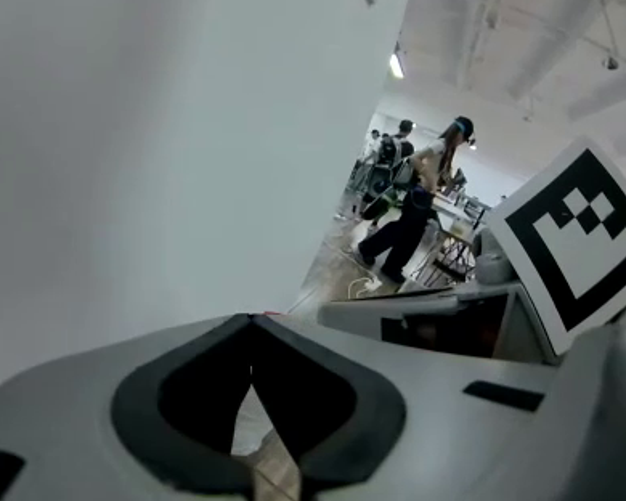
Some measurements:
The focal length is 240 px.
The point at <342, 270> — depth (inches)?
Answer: Estimated at 95.4 in.
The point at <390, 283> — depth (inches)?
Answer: Estimated at 102.7 in.
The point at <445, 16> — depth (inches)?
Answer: Estimated at 93.9 in.
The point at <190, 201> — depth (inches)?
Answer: Estimated at 13.0 in.
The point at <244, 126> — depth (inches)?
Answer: Estimated at 13.4 in.
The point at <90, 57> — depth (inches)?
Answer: Estimated at 4.3 in.
